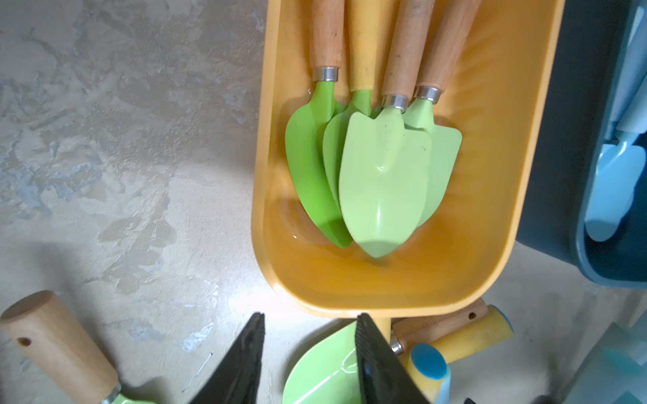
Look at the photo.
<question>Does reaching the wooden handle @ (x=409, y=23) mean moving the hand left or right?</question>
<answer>right</answer>
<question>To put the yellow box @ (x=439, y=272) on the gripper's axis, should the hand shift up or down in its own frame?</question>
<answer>down</answer>
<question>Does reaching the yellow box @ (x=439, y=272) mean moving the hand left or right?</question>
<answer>right</answer>
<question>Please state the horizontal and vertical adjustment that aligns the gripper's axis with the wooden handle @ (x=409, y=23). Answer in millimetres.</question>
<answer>right: 61 millimetres, up: 117 millimetres</answer>
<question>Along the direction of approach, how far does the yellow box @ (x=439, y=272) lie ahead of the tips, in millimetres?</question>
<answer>57 millimetres</answer>
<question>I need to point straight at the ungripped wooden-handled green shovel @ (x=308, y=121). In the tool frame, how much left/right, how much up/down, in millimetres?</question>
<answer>left: 6 millimetres, up: 61 millimetres</answer>
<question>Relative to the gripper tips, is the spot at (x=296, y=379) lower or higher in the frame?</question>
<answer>lower</answer>
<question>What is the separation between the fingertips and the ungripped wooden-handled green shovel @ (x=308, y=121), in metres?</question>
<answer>0.120 metres</answer>
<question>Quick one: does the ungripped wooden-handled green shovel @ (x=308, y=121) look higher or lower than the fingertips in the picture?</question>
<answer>higher</answer>
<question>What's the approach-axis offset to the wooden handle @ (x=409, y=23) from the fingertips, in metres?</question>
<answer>0.118 metres</answer>
